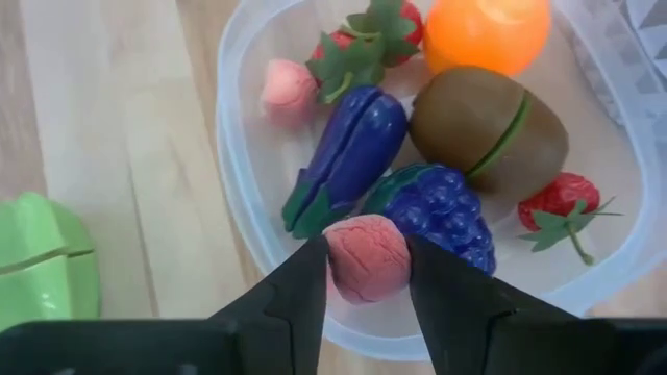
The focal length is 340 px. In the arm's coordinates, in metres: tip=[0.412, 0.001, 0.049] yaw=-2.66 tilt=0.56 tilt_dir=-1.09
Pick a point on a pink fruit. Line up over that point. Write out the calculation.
Pink fruit: at (367, 256)
Where the gripper would land: (367, 247)
Error right in the image ~ -0.001 m
Error up in the image ~ -0.003 m
Image right, in the arm's axes = (cos(yaw), sin(yaw)) = (cos(-2.66), sin(-2.66)) = (-0.886, -0.463)
Image up, in the arm's axes = (-sin(yaw), cos(yaw)) = (0.463, -0.886)
Move = error right * image right + error up * image up = -0.001 * (-0.886, -0.463) + (-0.003) * (0.463, -0.886) = (-0.001, 0.003) m
New position = tip + move = (0.412, 0.001) + (-0.001, 0.003) = (0.411, 0.004) m
Distance to move = sqrt((-0.001)**2 + 0.003**2) = 0.003 m
Already lined up (within 0.02 m)? 0.003 < 0.02, so yes
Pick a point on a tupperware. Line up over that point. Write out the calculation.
Tupperware: at (241, 197)
Where the gripper would land: (367, 247)
Error right in the image ~ -0.060 m
Error up in the image ~ 0.028 m
Image right, in the arm's axes = (cos(yaw), sin(yaw)) = (cos(-2.66), sin(-2.66)) = (-0.886, -0.463)
Image up, in the arm's axes = (-sin(yaw), cos(yaw)) = (0.463, -0.886)
Move = error right * image right + error up * image up = -0.060 * (-0.886, -0.463) + 0.028 * (0.463, -0.886) = (0.066, 0.003) m
New position = tip + move = (0.412, 0.001) + (0.066, 0.003) = (0.478, 0.004) m
Distance to move = sqrt(0.066**2 + 0.003**2) = 0.066 m
Already lined up (within 0.02 m)? 0.066 >= 0.02, so no
